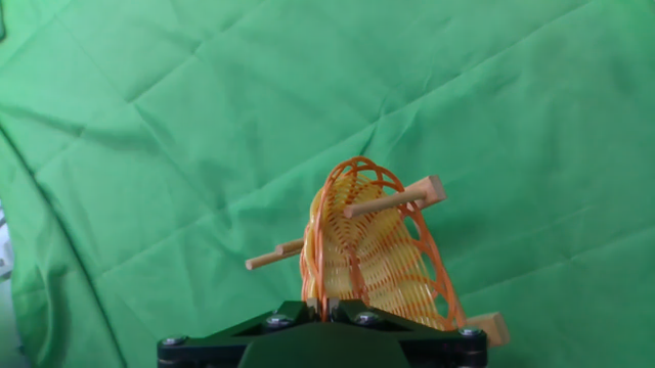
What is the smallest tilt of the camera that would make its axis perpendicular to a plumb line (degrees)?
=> 66
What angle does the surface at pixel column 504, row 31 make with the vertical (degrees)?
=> 90
